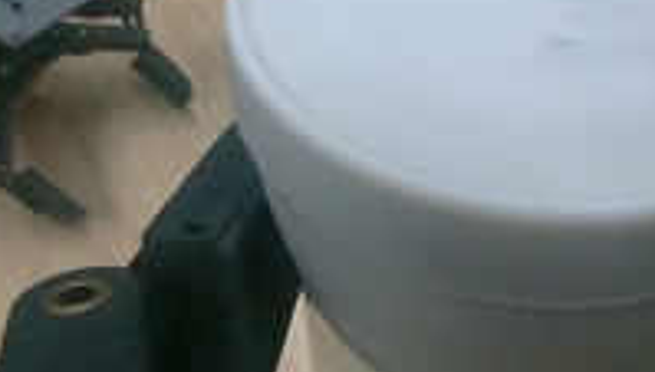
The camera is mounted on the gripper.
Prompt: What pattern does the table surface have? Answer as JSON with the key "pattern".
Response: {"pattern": "wood grain"}

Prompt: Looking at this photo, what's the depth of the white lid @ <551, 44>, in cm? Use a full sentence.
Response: Looking through the camera, the white lid @ <551, 44> is about 5.9cm away.

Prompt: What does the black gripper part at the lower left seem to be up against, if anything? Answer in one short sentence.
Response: It seems to be up against a smooth, round white object.

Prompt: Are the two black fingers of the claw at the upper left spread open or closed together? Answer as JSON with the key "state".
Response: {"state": "open"}

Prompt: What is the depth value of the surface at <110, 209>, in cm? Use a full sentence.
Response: The camera's distance to the surface at <110, 209> comes out to 41.0cm.

